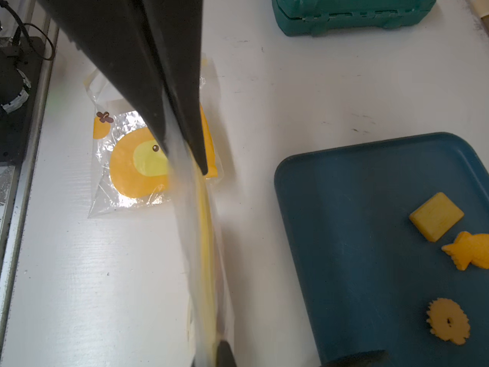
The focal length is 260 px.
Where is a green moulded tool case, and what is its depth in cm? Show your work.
Pixel: (311, 9)
Edge pixels: (273, 10), (429, 10)
Apparent size = 429 − 273 = 156 px
Physical size ≈ 24.2 cm
Distance from the camera = focal length × physical size / apparent size = 260 × 24.2 / 156 = 40.3 cm
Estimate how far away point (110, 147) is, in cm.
31.4
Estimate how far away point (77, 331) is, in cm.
26.4
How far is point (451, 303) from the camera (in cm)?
27.0
